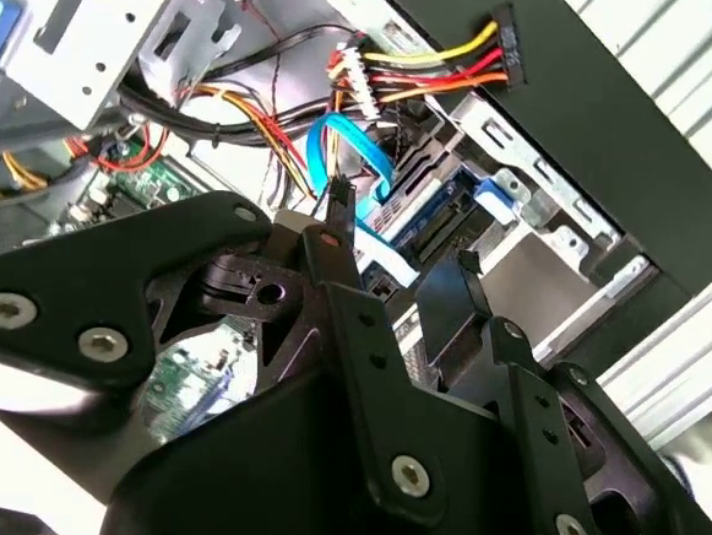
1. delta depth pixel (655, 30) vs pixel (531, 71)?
0.151 metres farther.
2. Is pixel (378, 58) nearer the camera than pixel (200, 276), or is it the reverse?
Going with pixel (200, 276).
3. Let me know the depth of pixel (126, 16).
Maybe 0.167 metres.
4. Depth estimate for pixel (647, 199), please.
Somewhere near 0.177 metres.
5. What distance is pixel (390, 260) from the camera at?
Around 0.194 metres.
